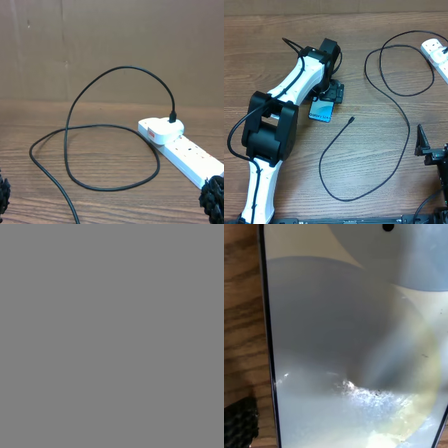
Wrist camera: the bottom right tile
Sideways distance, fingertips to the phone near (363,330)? The TCP must translate sideways to align with the phone near (363,330), by 0.5cm right.
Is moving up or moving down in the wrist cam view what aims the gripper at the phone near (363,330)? Aiming the end effector at the phone near (363,330) requires, in the camera image, a move up.
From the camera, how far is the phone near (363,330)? The distance between the lens and the phone near (363,330) is 7.3cm.
